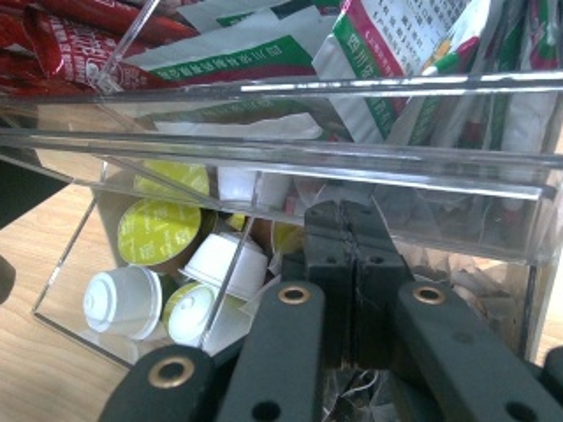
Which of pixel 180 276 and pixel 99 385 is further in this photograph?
pixel 99 385

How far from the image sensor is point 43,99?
5.53 inches

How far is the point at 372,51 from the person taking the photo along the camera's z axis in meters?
0.10

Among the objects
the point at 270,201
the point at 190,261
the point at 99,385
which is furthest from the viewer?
the point at 99,385

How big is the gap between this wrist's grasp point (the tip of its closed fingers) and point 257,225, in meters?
0.12

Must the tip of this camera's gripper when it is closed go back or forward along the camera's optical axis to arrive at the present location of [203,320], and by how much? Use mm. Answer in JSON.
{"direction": "forward", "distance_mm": 97}

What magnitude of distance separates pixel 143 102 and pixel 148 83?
0.103 feet

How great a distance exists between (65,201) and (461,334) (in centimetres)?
59.3

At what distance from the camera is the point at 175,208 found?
24.1cm

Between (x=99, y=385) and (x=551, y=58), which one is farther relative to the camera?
(x=99, y=385)

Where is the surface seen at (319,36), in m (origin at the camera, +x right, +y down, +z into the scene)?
(0.011, -0.048, 0.105)

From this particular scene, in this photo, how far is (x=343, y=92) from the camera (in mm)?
70

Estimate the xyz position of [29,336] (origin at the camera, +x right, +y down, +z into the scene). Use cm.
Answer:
(-21.9, 11.0, 34.5)

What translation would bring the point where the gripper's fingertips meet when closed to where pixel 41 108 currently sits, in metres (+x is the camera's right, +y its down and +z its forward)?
(-0.104, -0.044, 0.034)

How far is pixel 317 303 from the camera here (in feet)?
0.22

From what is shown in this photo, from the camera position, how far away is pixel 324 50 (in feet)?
0.30

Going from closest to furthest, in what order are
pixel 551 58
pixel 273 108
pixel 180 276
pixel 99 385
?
pixel 551 58
pixel 273 108
pixel 180 276
pixel 99 385

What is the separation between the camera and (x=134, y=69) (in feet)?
0.44

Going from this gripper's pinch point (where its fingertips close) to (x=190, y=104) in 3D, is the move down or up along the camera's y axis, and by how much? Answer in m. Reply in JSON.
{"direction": "up", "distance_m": 0.035}

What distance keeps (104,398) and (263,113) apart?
0.26 metres

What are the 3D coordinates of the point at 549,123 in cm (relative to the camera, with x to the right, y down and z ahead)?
(5.8, -1.9, 7.9)

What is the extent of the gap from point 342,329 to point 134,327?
20.5cm

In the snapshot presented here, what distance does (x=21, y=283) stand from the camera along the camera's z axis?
16.31 inches

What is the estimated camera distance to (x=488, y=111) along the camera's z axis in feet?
0.33

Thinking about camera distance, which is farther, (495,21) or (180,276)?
(180,276)

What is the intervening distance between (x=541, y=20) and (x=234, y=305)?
0.18 m
